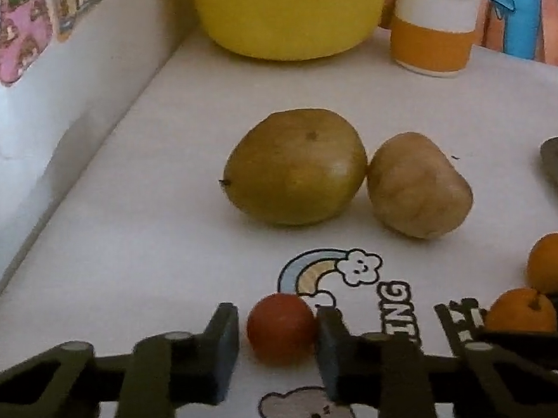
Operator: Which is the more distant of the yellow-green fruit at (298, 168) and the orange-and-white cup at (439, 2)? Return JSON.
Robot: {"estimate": "orange-and-white cup"}
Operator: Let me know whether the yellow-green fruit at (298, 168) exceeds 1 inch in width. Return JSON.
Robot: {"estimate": true}
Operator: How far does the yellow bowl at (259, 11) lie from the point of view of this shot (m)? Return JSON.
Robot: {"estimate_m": 0.345}
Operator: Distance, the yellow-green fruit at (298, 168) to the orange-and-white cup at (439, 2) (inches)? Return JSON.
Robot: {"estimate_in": 10.5}
